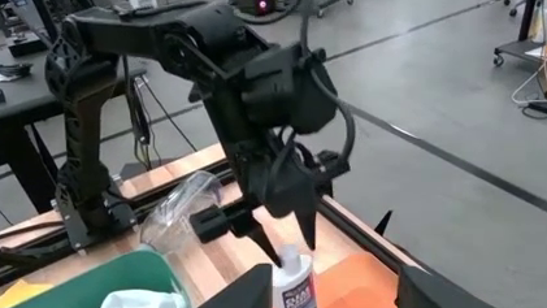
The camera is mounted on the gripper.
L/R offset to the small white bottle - Left 1.0 cm.
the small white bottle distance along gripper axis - 35.3 cm.
